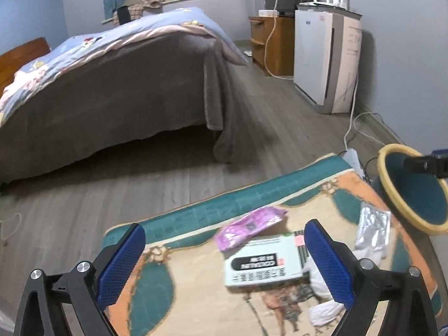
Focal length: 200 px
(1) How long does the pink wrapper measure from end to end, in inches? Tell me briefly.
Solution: around 3.9 inches
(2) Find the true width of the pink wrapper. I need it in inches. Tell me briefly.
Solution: Best guess: 1.2 inches.
